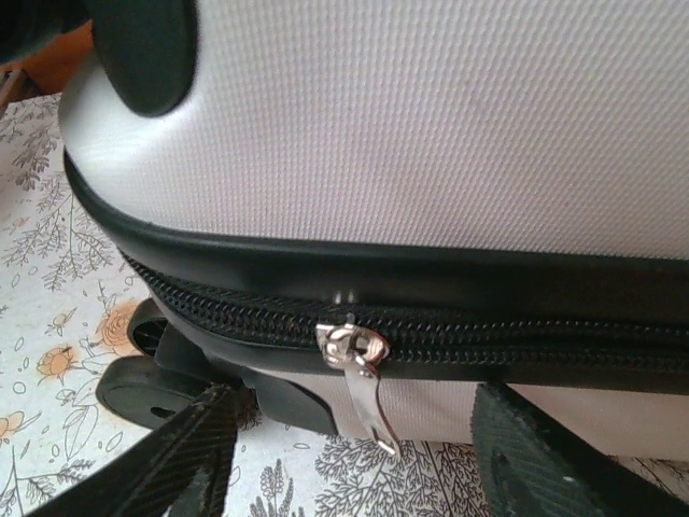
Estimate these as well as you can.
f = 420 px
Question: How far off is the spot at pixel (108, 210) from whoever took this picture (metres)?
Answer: 0.081 metres

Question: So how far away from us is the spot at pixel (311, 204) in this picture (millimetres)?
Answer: 70 millimetres

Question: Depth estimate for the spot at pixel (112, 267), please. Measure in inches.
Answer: 10.6 inches

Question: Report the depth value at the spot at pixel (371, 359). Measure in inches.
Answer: 3.5 inches

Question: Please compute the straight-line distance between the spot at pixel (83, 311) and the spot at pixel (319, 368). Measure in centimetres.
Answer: 21.5 centimetres

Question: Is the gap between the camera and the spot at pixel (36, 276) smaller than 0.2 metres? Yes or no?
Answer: no

